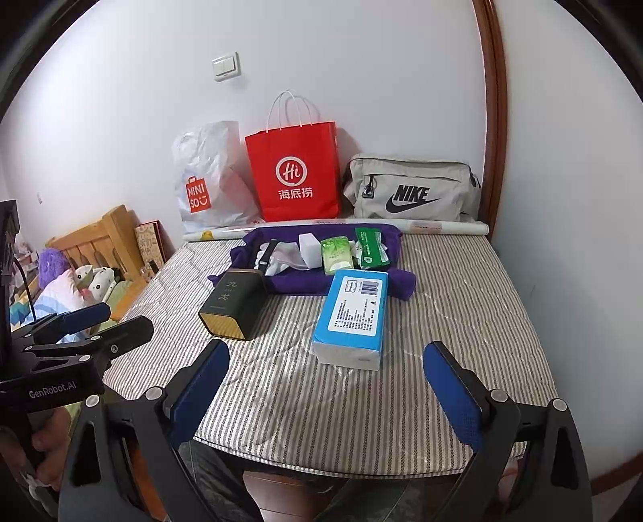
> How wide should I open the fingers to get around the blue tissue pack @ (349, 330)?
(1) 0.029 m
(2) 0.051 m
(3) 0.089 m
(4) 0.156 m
(3) 0.089 m
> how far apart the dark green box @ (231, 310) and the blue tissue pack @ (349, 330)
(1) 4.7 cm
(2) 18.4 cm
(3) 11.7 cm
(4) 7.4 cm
(2) 18.4 cm
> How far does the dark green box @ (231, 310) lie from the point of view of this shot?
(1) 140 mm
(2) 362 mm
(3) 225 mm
(2) 362 mm
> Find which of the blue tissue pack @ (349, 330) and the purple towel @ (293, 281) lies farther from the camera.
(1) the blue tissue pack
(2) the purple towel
(2) the purple towel
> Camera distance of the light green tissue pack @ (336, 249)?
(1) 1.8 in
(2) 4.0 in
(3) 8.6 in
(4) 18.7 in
(4) 18.7 in
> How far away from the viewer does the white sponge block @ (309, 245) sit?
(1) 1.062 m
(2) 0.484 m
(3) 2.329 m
(2) 0.484 m
